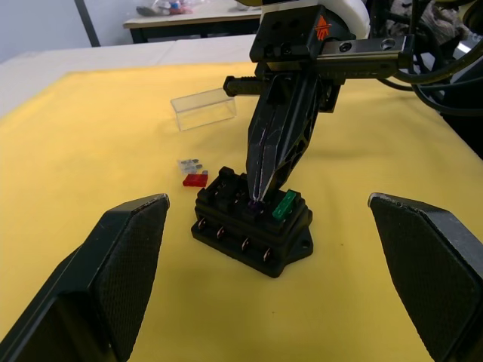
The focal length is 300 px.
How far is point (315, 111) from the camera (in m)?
0.165
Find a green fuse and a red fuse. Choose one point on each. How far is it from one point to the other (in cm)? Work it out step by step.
Green fuse: at (284, 207), depth ~ 16.4 cm
Red fuse: at (193, 180), depth ~ 23.9 cm
Offset across the image ~ 6.4 cm
Depth offset = 23.9 - 16.4 = 7.5 cm
Straight-line distance = sqrt(offset across the image**2 + depth offset**2) = sqrt(6.4**2 + 7.5**2) = 9.9 cm
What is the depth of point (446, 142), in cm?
25.2
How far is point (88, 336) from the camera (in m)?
0.060
